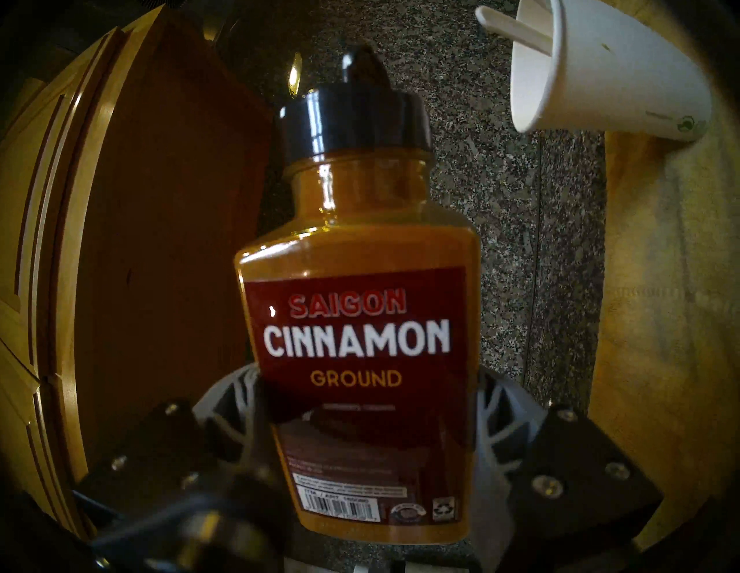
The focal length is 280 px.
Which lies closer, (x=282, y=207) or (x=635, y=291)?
(x=635, y=291)

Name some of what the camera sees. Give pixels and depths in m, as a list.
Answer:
- cinnamon [360,280]: 0.079 m

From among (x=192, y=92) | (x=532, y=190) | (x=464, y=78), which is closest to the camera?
(x=192, y=92)

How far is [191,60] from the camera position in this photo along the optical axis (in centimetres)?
28.5

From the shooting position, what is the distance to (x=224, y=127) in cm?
37.4

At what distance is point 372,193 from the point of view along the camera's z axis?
0.279 ft

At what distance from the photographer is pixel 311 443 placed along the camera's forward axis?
3.69 inches

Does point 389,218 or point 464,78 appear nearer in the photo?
point 389,218

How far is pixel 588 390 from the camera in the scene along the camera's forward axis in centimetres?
22.5

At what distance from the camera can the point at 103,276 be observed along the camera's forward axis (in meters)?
0.23

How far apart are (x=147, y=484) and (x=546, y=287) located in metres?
0.41

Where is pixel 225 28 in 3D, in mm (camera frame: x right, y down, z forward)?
(-306, -551, 474)

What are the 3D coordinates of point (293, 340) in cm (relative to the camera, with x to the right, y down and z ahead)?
(-2.3, 1.7, 8.6)

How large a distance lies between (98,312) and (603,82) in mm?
401

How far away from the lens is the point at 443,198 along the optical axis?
0.42 meters

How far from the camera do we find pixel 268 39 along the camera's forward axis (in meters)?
0.50

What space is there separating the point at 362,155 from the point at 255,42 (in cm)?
68.5

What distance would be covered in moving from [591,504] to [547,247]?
0.38m
